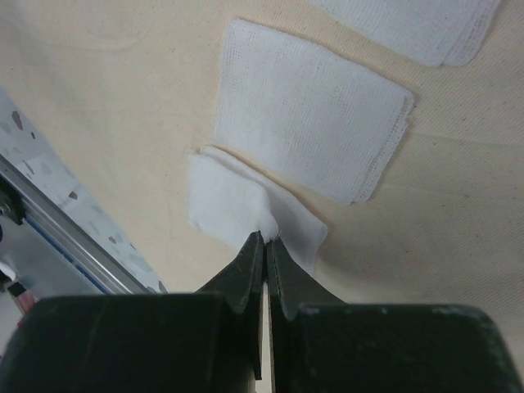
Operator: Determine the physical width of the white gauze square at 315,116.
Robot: 6.8 cm.
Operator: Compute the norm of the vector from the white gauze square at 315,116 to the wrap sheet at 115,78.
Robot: 10.6 cm.
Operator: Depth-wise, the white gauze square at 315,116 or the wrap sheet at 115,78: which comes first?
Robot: The white gauze square.
